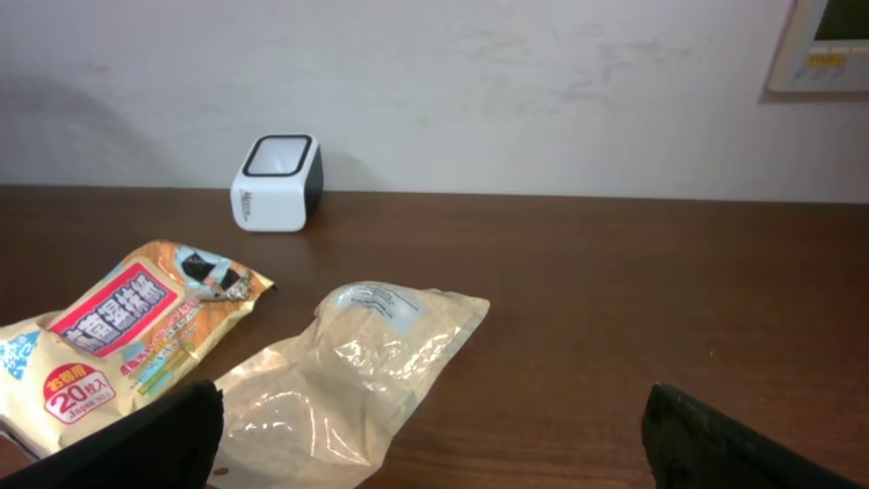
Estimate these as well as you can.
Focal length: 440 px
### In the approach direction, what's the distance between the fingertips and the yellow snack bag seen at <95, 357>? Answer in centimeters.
about 16.1 cm

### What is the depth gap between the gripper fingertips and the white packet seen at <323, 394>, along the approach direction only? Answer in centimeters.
about 14.8 cm

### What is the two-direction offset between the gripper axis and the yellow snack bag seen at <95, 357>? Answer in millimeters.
226 mm to the left, 121 mm down

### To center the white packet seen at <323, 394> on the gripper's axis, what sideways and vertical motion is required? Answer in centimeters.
7.1 cm to the left, 13.9 cm down

